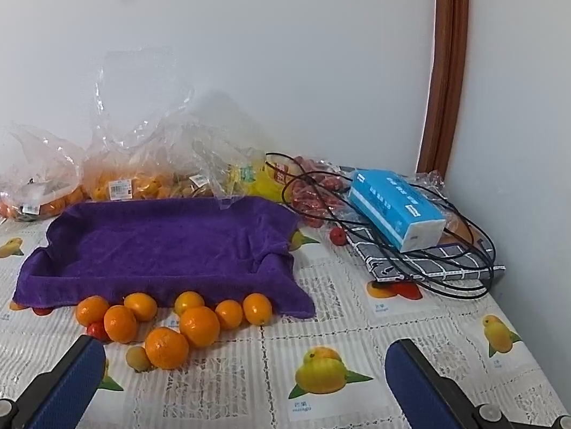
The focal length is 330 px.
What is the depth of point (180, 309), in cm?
36.0
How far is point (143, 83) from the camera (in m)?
0.471
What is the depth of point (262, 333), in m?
0.358
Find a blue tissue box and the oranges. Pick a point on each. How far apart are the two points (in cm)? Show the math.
Blue tissue box: pixel (394, 207), depth ≈ 45.1 cm
Oranges: pixel (198, 325), depth ≈ 32.2 cm
Gap across the image ≈ 29.9 cm
Depth gap = 45.1 - 32.2 = 12.9 cm
Total distance = sqrt(gap across the image^2 + depth gap^2) = sqrt(29.9^2 + 12.9^2) = 32.6 cm
